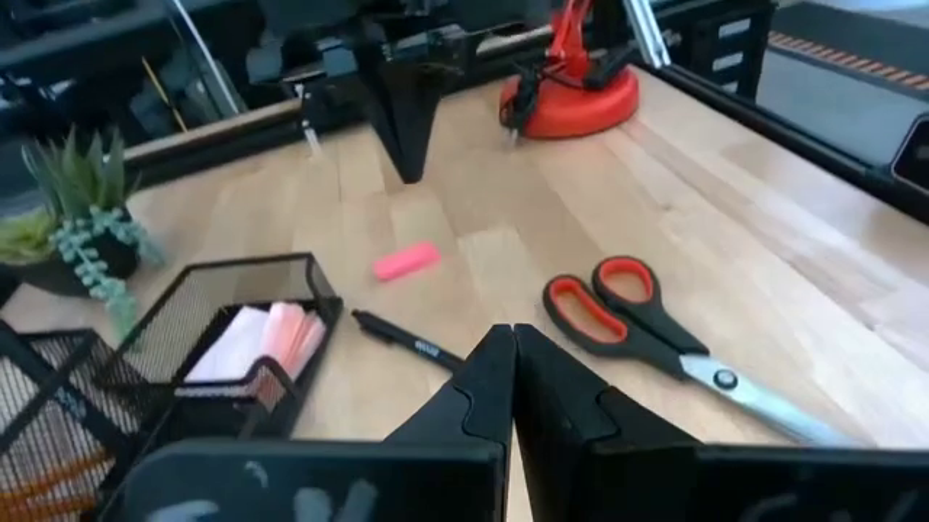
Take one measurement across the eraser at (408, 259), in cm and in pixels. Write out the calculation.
Real size ≈ 5.0 cm
Endpoints: (375, 273), (436, 249)
Size in pixels = √((436 - 375)² + (273 - 249)²) = 66 px
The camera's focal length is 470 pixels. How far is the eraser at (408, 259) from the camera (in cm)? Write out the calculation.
Distance from the camera = focal length · real size / size in pixels = 470 · 5.0 / 66 = 35.6 cm
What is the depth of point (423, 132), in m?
0.295
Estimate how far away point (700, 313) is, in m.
0.275
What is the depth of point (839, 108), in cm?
183.5
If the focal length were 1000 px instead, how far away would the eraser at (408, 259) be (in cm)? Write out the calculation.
Distance from the camera = focal length · real size / size in pixels = 1000 · 5.0 / 66 = 75.8 cm
